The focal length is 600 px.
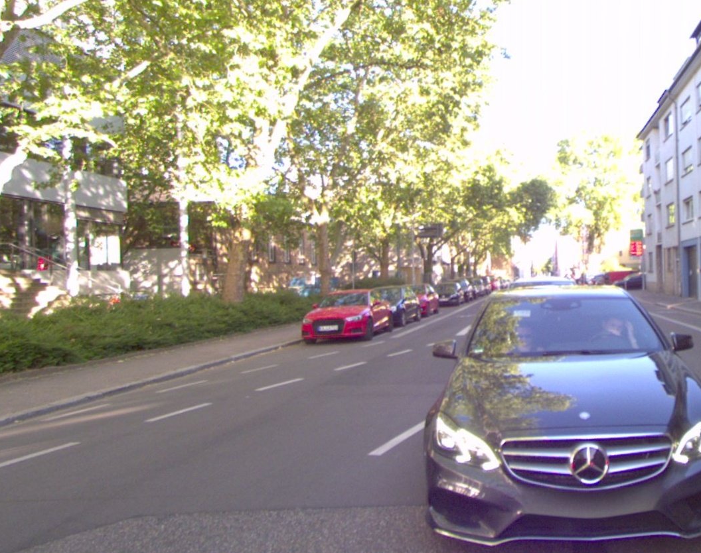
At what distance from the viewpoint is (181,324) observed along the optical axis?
17.3 m

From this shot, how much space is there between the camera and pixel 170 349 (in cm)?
1616

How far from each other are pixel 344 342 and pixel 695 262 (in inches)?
905

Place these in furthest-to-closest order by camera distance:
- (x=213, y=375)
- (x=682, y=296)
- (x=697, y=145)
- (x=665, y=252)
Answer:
(x=665, y=252)
(x=682, y=296)
(x=697, y=145)
(x=213, y=375)

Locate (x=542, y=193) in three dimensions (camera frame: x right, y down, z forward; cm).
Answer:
(1682, -728, 5050)

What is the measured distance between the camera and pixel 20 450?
319 inches

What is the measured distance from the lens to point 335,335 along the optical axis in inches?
658

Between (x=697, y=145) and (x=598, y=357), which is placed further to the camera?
(x=697, y=145)

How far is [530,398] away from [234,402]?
267 inches

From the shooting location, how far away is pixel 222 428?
8.05 meters

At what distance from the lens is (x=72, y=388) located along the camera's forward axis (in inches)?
469

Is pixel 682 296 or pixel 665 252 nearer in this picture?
pixel 682 296

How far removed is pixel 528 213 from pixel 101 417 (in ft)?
162

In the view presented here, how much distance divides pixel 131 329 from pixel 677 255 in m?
31.2

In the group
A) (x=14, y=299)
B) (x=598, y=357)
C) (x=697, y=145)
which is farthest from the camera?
(x=697, y=145)

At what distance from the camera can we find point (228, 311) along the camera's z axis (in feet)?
65.0

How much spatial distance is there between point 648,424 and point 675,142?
36302 millimetres

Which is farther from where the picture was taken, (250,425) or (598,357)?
(250,425)

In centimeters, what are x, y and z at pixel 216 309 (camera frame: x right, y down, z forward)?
(-356, 100, 1991)

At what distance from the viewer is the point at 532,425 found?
10.4 feet

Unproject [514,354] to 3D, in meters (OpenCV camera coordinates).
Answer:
(1.72, 0.81, 6.07)

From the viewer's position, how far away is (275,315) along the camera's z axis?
2171 centimetres

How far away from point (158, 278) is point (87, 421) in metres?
37.9
